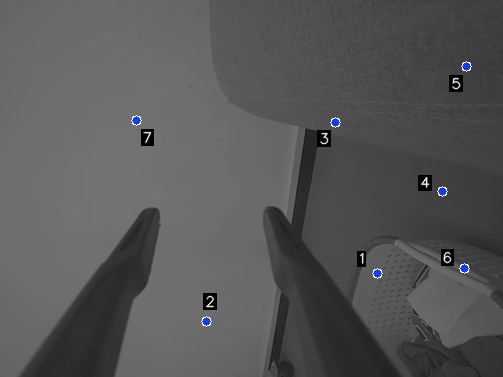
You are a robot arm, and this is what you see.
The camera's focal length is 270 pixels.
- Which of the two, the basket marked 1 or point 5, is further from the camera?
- My answer is the basket marked 1.
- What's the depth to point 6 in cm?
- That's 31.9 cm.
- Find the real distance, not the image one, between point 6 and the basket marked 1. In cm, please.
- They're about 13.8 cm apart.
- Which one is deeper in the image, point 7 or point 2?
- My answer is point 2.
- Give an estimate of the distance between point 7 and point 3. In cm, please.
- Around 48.3 cm.
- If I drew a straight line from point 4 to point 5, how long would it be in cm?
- That's roughly 41.1 cm.
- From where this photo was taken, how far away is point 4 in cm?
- 45.4 cm or so.
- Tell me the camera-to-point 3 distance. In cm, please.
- The camera is 23.4 cm from point 3.
